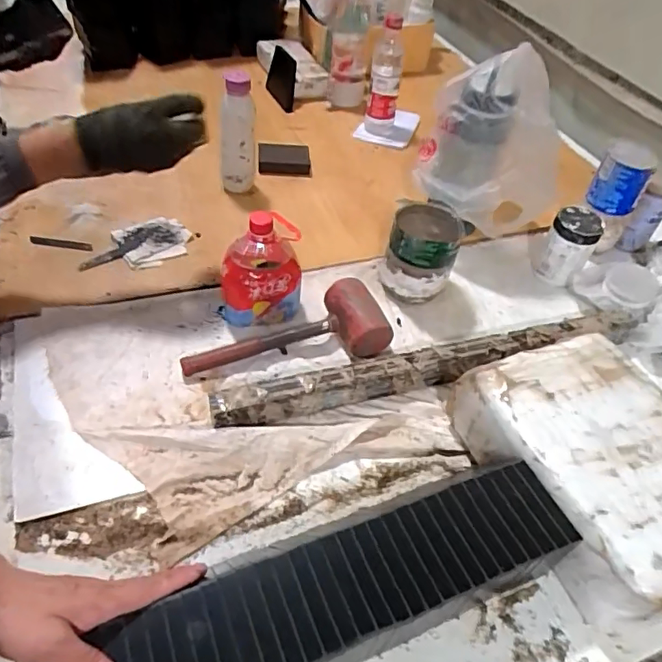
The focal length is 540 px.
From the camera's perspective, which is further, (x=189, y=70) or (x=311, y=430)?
(x=189, y=70)

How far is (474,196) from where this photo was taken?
800 mm

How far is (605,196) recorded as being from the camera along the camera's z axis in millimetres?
844

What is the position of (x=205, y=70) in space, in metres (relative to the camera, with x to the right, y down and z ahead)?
(-0.286, -0.592, 1.209)

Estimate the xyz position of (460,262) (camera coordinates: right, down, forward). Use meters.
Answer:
(0.211, -0.112, 0.885)

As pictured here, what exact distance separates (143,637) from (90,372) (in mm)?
352

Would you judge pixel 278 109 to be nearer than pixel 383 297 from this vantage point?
No

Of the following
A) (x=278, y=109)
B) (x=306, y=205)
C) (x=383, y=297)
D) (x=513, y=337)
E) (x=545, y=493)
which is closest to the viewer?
(x=545, y=493)

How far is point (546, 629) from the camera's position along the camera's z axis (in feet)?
1.754

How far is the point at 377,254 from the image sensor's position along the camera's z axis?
2.836 feet

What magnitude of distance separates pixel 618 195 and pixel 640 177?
4.4 cm

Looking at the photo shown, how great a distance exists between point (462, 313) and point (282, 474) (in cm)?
38.7

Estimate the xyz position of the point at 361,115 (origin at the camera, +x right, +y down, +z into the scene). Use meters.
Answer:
(0.064, -0.461, 1.151)

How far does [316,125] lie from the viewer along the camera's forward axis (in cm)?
115.4

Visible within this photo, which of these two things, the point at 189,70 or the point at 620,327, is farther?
the point at 189,70

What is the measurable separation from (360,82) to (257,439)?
0.857 metres

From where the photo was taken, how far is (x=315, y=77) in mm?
1157

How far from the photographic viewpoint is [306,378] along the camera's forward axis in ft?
2.100

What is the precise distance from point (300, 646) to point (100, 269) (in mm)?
587

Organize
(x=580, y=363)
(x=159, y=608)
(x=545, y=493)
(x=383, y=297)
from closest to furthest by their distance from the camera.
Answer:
1. (x=159, y=608)
2. (x=545, y=493)
3. (x=580, y=363)
4. (x=383, y=297)

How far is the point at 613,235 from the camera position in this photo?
0.898m

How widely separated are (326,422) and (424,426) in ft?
0.399

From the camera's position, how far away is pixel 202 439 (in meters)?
0.602
